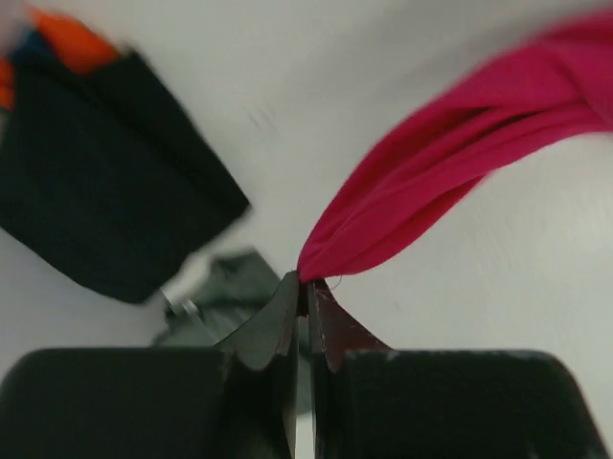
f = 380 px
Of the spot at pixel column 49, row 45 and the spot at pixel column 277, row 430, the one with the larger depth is the spot at pixel column 49, row 45.
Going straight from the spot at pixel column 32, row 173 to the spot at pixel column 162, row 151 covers 14.1 cm.
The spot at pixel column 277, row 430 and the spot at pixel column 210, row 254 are 35.8 cm apart.
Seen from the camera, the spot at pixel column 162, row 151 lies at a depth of 30.8 cm.
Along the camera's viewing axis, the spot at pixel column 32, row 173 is 34.4 cm out.
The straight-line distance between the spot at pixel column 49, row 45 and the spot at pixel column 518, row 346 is 46.3 cm.
